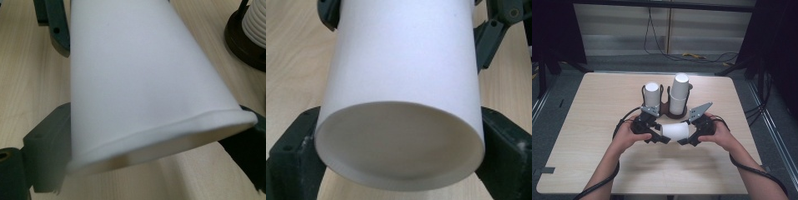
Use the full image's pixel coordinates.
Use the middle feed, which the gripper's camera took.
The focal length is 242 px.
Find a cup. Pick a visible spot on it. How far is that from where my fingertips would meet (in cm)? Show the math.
Where the fingertips would meet: at (395, 123), depth ≈ 11.4 cm
Cup: at (401, 74), depth ≈ 6.4 cm
Forward = object depth - fingertip depth = 6.4 - 11.4 = -5.0 cm
Right of the fingertips ≈ -0.3 cm
Down from the fingertips ≈ -1.6 cm
Total distance = √(forward² + right² + down²) = √((-5.0)² + (-0.3)² + (-1.6)²) = 5.3 cm
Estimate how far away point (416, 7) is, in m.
0.075
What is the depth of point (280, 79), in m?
0.188
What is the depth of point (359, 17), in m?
0.080
